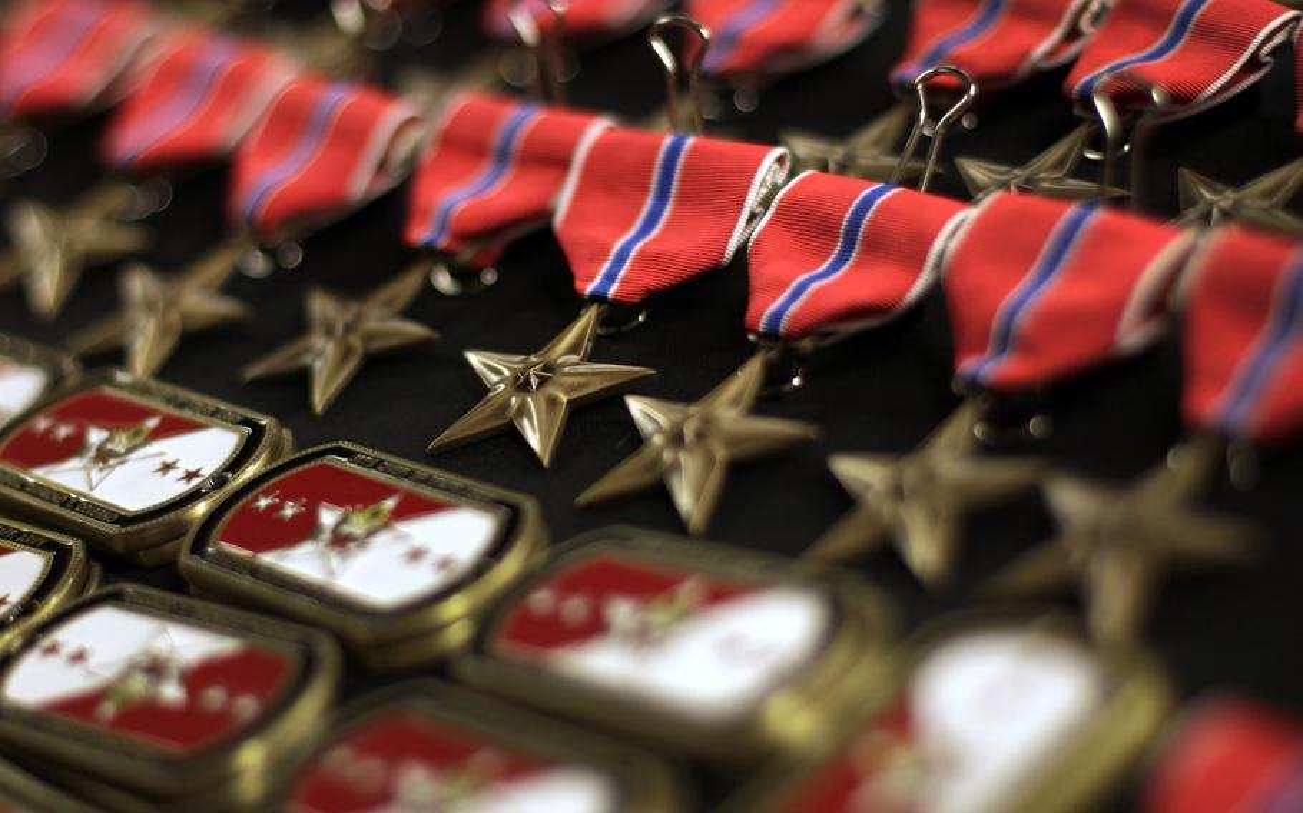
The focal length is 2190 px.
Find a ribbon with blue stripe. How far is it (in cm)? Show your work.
Position in the image: (1033, 289)
Endpoints: (972, 382), (1088, 205)
Apparent size = sqrt((1088 - 972)^2 + (382 - 205)^2) = 212 px
Real size: about 3.1 cm
Depth = focal length * real size / apparent size = 2190 * 3.1 / 212 = 32.0 cm
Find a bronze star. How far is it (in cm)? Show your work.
Position in the image: (1126, 541)
Endpoints: (997, 593), (1240, 524)
Apparent size = sqrt((1240 - 997)^2 + (593 - 524)^2) = 253 px
Real size: about 3.3 cm
Depth = focal length * real size / apparent size = 2190 * 3.3 / 253 = 28.6 cm
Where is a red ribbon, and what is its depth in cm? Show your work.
Position in the image: (1056, 289)
Endpoints: (952, 321), (1187, 249)
Apparent size = sqrt((1187 - 952)^2 + (321 - 249)^2) = 246 px
Real size: about 3.5 cm
Depth = focal length * real size / apparent size = 2190 * 3.5 / 246 = 31.2 cm
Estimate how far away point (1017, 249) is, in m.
0.325
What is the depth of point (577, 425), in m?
0.349
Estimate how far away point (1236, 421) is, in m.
0.294
